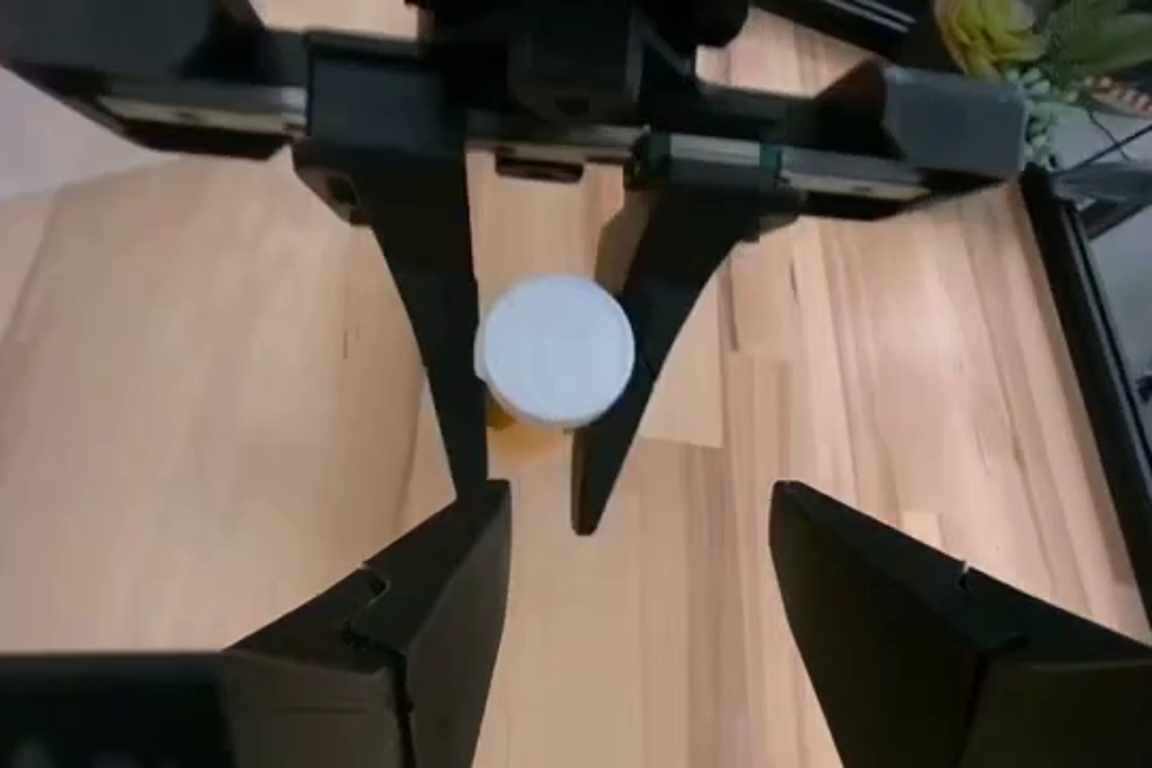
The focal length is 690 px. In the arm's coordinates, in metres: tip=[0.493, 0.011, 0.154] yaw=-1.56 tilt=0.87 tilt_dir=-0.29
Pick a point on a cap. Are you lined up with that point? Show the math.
Cap: at (555, 350)
Going straight down, the gripper lands at: (466, 627)
Gap right in the picture ≈ -0.017 m, ignoring height (the point only appears right of the landing spot because of the viewpoint)
Gap up in the picture ≈ 0.024 m
Picture right, in the arm's axes = (cos(yaw), sin(yaw)) = (cos(-1.56), sin(-1.56)) = (0.011, -1.000)
Picture up, in the arm's axes = (-sin(yaw), cos(yaw)) = (1.000, 0.011)
Move = gap right × picture right + gap up × picture up = -0.017 × (0.011, -1.000) + 0.024 × (1.000, 0.011) = (0.024, 0.017) m
New position = tip + move = (0.493, 0.011) + (0.024, 0.017) = (0.517, 0.028) m
Length of the move = √(0.024² + 0.017²) = 0.029 m
Lined up (within 0.02 m)? 0.029 ≥ 0.02, so no
